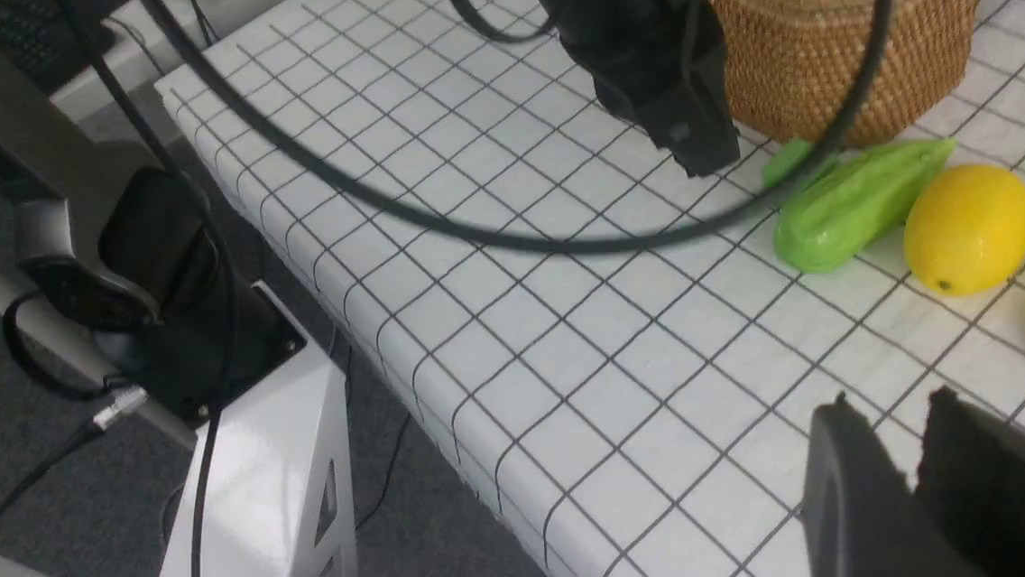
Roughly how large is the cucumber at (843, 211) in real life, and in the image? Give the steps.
Actual size ≈ 12.8 cm
Edges: (780, 257), (947, 139)
Apparent size = √((947 − 780)² + (257 − 139)²) = 204 px
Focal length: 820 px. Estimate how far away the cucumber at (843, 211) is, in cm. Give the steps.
Depth = focal length × actual size / apparent size = 820 × 12.8 / 204 = 51.5 cm
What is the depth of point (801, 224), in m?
0.506
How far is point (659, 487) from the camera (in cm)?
46.3
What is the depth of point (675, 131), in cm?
30.0
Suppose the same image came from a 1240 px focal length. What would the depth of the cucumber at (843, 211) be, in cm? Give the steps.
Depth = focal length × actual size / apparent size = 1240 × 12.8 / 204 = 77.8 cm
